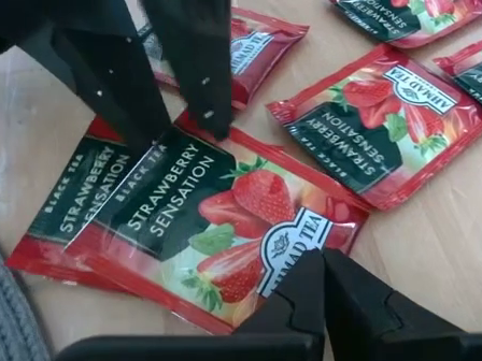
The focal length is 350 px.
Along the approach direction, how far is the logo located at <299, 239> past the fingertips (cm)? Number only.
0.7
